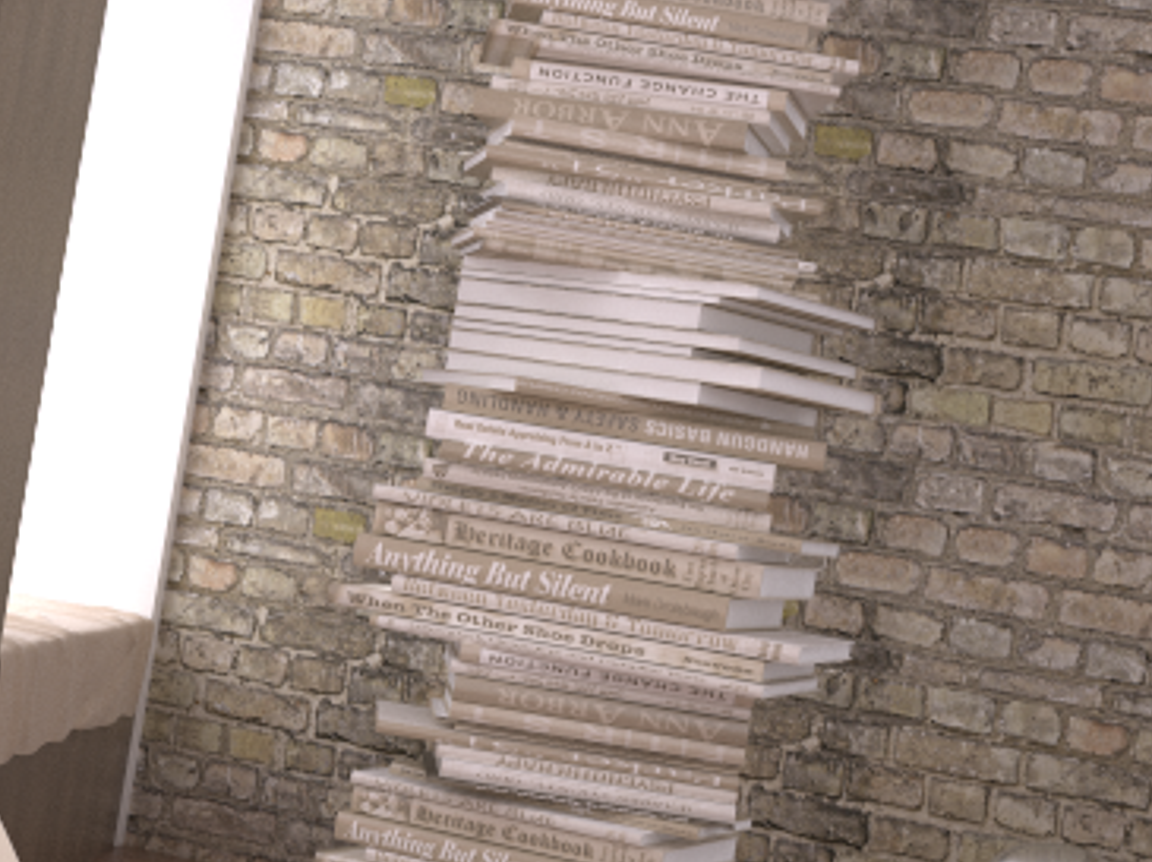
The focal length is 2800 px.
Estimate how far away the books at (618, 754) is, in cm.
389.4
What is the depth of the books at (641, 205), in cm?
394.7
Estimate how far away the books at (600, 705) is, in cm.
387.8
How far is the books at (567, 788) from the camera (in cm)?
387.4
